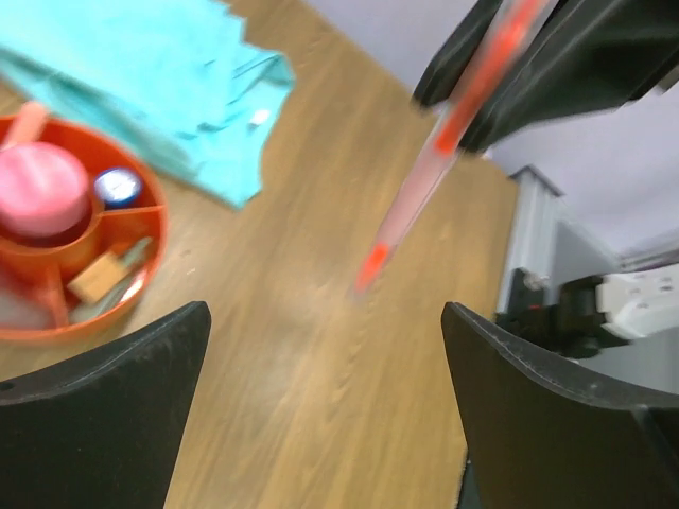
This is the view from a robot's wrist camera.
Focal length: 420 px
**which one is more distant the spot at pixel (249,282) or the spot at pixel (114,318)**
The spot at pixel (249,282).

**Pick the farther one: the spot at pixel (186,22) or the spot at pixel (454,182).**
The spot at pixel (454,182).

**distance camera the spot at pixel (44,448)**
About 2.7 inches.

**Please tell me the depth of the spot at pixel (336,81) as seen from the camera.**
About 22.4 inches.

**What's the range from the camera to the spot at pixel (224,232)?**
About 16.6 inches.

